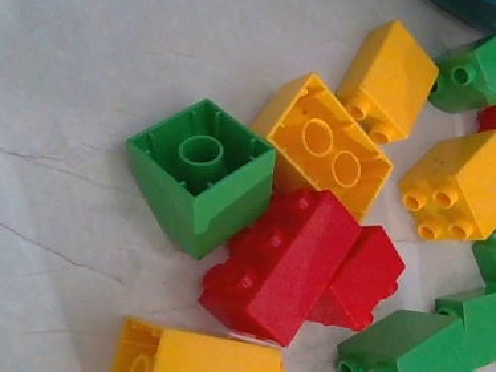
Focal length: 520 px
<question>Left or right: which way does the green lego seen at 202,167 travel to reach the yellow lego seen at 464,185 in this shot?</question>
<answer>Right.</answer>
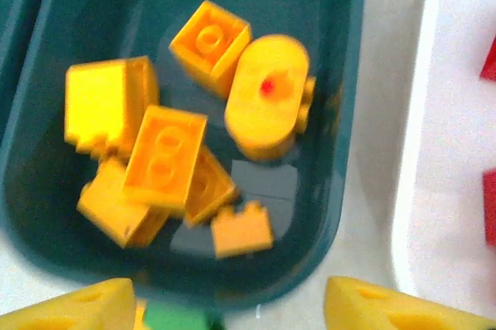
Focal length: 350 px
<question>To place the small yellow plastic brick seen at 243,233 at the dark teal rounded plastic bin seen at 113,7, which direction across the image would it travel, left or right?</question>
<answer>Left.</answer>
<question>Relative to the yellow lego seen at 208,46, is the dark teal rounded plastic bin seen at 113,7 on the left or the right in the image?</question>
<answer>Left.</answer>
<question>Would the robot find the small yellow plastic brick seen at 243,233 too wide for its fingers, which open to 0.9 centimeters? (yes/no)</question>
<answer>Yes.</answer>
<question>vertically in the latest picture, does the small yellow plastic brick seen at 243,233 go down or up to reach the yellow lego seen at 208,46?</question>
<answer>Up.</answer>
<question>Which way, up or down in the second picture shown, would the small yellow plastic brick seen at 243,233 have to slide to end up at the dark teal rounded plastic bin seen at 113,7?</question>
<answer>Up.</answer>
